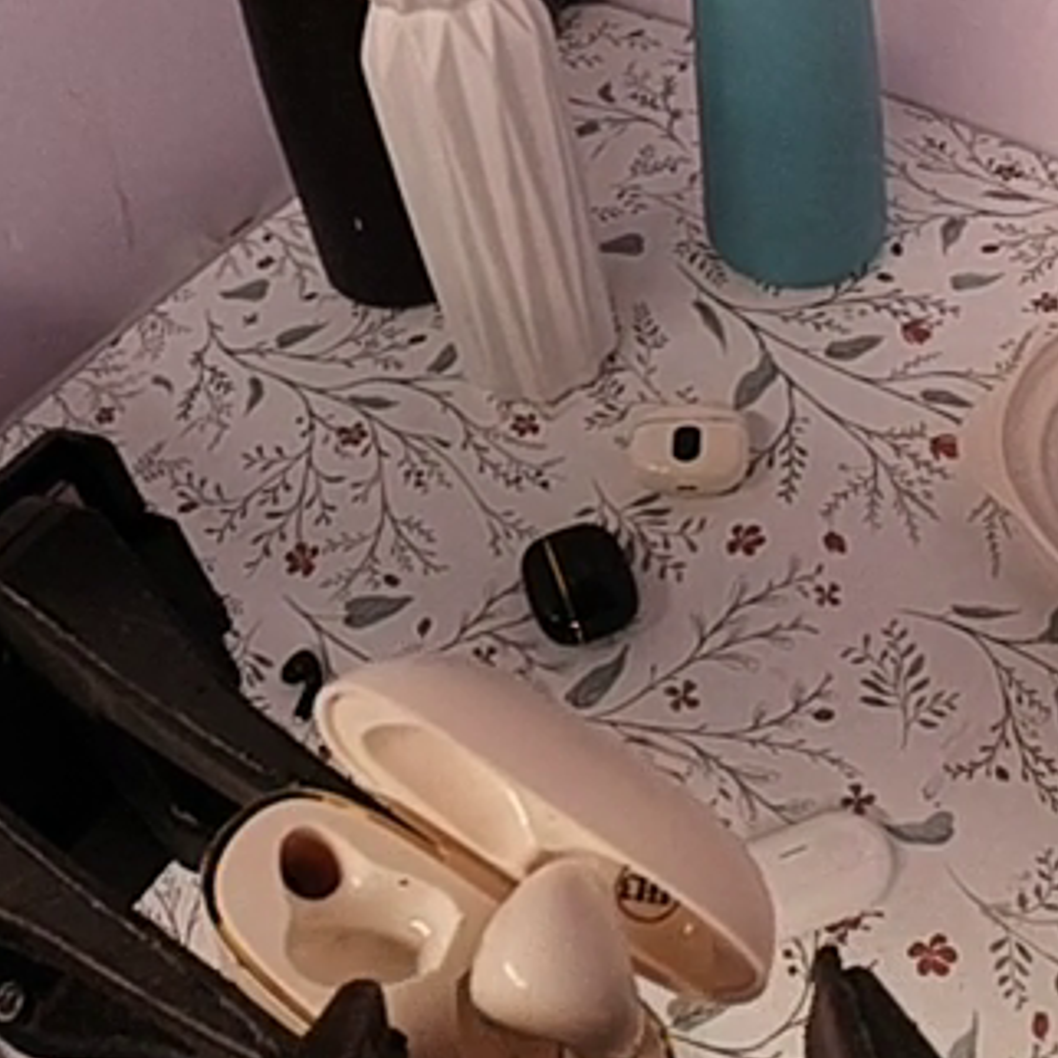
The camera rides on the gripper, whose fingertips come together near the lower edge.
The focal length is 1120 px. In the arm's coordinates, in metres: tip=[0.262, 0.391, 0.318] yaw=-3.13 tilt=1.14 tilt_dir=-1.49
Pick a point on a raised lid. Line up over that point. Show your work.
Raised lid: pixel (517, 773)
Where the gripper would land: (603, 1023)
Error right in the image ≈ -0.006 m
Error up in the image ≈ 0.021 m
Image right, in the arm's axes = (cos(yaw), sin(yaw)) = (cos(-3.13), sin(-3.13)) = (-1.000, -0.012)
Image up, in the arm's axes = (-sin(yaw), cos(yaw)) = (0.012, -1.000)
Move = error right × image right + error up × image up = -0.006 × (-1.000, -0.012) + 0.021 × (0.012, -1.000) = (0.006, -0.021) m
Target = tip + move = (0.262, 0.391) + (0.006, -0.021) = (0.268, 0.370) m
Length of the move = √(0.006² + (-0.021)²) = 0.022 m
Lined up before moving (within 0.02 m)? 0.022 ≥ 0.02, so no
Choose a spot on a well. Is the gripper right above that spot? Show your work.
Well: pixel (326, 869)
Where the gripper would land: (603, 1023)
Error right in the image ≈ -0.029 m
Error up in the image ≈ 0.016 m
Image right, in the arm's axes = (cos(yaw), sin(yaw)) = (cos(-3.13), sin(-3.13)) = (-1.000, -0.012)
Image up, in the arm's axes = (-sin(yaw), cos(yaw)) = (0.012, -1.000)
Move = error right × image right + error up × image up = -0.029 × (-1.000, -0.012) + 0.016 × (0.012, -1.000) = (0.029, -0.016) m
Target = tip + move = (0.262, 0.391) + (0.029, -0.016) = (0.291, 0.375) m
Length of the move = √(0.029² + (-0.016)²) = 0.033 m
Lined up (within 0.02 m)? 0.033 ≥ 0.02, so no
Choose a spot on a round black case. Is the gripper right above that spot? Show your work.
Round black case: pixel (579, 586)
Where the gripper would land: (603, 1023)
Error right in the image ≈ -0.047 m
Error up in the image ≈ 0.233 m
Image right, in the arm's axes = (cos(yaw), sin(yaw)) = (cos(-3.13), sin(-3.13)) = (-1.000, -0.012)
Image up, in the arm's axes = (-sin(yaw), cos(yaw)) = (0.012, -1.000)
Move = error right × image right + error up × image up = -0.047 × (-1.000, -0.012) + 0.233 × (0.012, -1.000) = (0.050, -0.232) m
Target = tip + move = (0.262, 0.391) + (0.050, -0.232) = (0.312, 0.159) m
Length of the move = √(0.050² + (-0.232)²) = 0.237 m
Lined up (within 0.02 m)? 0.237 ≥ 0.02, so no
